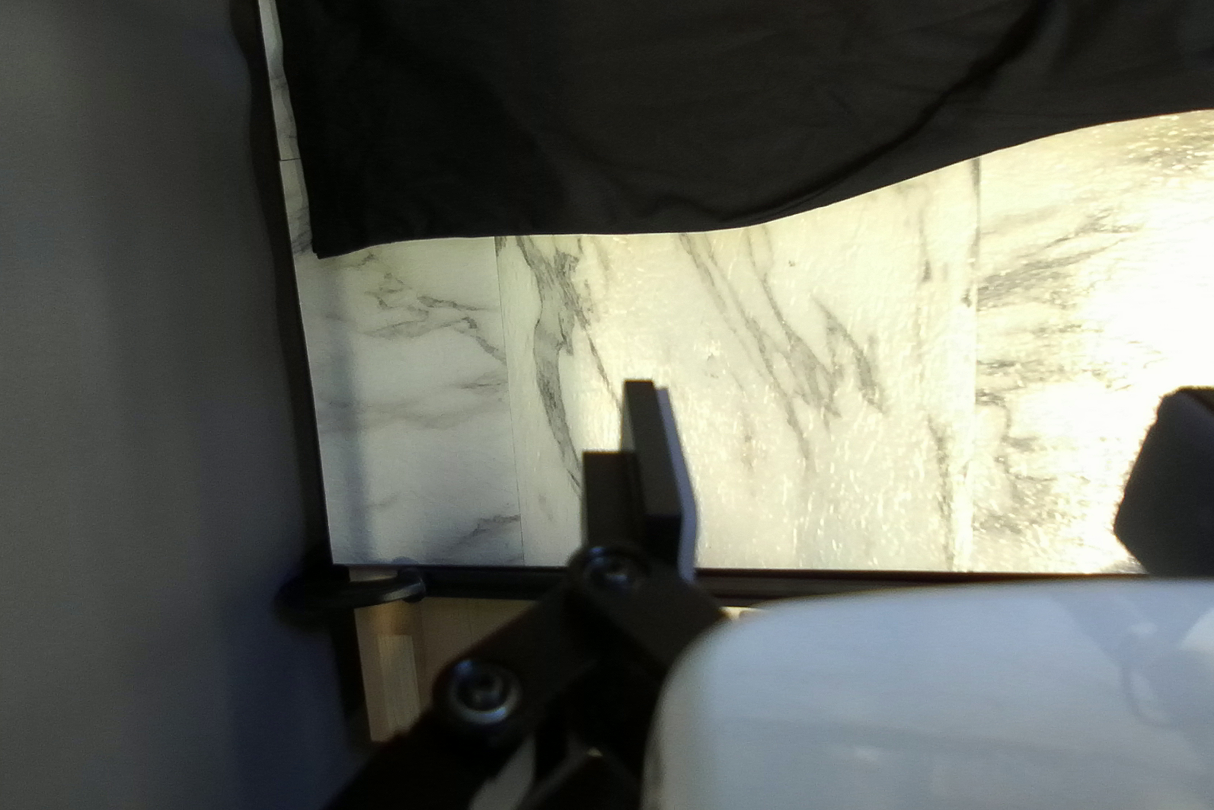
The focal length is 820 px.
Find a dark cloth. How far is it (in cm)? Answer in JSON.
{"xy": [536, 108], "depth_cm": 54.3}
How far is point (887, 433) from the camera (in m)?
0.537
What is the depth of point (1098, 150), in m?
0.476
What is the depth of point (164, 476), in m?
0.516
